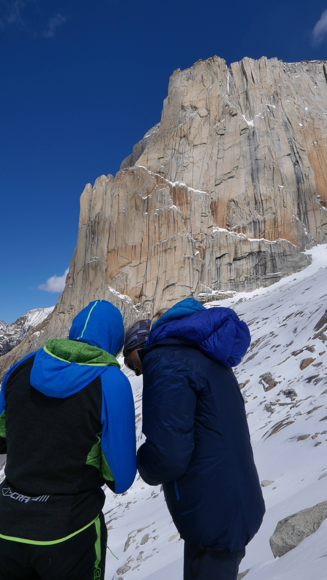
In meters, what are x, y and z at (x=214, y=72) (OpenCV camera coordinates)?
(7.56, -32.34, 46.03)

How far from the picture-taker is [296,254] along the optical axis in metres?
35.4

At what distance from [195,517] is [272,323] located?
418 inches

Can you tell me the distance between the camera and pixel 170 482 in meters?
1.71

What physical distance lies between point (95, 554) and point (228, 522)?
2.32 ft

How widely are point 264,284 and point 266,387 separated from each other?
95.9 ft

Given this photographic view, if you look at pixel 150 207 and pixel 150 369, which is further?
pixel 150 207

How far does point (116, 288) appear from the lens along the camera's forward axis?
3741 cm

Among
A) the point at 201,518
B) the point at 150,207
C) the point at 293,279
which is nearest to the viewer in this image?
the point at 201,518

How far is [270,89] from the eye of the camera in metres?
44.8

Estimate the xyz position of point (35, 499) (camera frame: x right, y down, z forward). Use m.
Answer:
(-0.62, 1.02, 1.51)

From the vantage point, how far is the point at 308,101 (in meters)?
46.9

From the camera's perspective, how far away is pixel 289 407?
18.6ft

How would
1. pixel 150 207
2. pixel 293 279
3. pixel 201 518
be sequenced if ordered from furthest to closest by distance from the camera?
1. pixel 150 207
2. pixel 293 279
3. pixel 201 518

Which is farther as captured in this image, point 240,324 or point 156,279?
point 156,279

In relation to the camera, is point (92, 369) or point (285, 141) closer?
point (92, 369)

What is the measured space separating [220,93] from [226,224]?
67.3 feet

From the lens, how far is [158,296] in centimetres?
3612

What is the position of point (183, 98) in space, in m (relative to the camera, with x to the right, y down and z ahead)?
(3.00, -28.27, 45.66)

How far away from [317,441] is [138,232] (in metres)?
36.8

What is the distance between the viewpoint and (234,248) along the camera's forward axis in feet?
121

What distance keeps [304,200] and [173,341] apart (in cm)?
4472

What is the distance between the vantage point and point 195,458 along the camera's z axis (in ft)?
5.40
